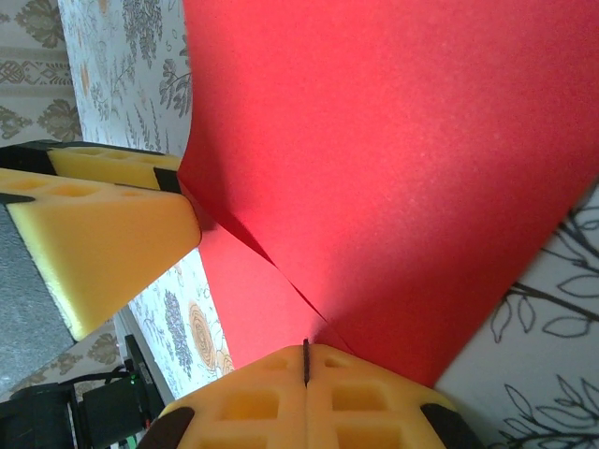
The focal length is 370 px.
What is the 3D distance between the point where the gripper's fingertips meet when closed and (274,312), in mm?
18

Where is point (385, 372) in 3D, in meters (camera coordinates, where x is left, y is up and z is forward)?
(-0.017, -0.030, 0.074)

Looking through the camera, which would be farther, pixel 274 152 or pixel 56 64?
pixel 56 64

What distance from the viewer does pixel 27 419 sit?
1.123 ft

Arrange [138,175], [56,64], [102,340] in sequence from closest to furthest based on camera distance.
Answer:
[138,175] → [56,64] → [102,340]

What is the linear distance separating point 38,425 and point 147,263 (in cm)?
37.4

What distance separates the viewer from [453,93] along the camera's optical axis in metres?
0.052

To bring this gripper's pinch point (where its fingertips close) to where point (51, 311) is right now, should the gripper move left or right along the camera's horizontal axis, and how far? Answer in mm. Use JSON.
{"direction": "left", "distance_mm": 59}

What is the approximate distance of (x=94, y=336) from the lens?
27.10 inches

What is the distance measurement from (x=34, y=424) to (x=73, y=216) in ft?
1.252

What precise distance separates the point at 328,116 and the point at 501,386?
5.6 cm

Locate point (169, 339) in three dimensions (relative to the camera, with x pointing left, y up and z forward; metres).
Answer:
(0.100, -0.087, 0.275)

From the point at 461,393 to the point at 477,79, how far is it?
0.052 meters

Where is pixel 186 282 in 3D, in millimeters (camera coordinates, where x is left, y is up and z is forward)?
(65, -32, 205)

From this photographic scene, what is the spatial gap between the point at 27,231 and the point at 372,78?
0.251 feet

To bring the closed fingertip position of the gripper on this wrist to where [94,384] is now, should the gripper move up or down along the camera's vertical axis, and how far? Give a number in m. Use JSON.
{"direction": "down", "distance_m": 0.150}

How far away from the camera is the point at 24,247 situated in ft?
0.255

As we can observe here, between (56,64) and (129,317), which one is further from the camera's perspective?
(56,64)

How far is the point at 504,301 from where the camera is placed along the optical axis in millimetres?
54

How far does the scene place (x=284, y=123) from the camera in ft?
0.271

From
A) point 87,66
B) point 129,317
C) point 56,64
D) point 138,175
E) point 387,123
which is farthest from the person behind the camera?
point 56,64

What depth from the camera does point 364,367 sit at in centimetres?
7.6

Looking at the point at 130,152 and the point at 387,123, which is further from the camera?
the point at 130,152

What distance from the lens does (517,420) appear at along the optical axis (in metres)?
0.056

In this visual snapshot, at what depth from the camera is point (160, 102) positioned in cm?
18.3

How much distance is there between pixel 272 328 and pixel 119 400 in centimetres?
37.8

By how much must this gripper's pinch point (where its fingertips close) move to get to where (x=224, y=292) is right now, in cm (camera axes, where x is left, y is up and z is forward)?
(2.9, 1.1, 3.8)
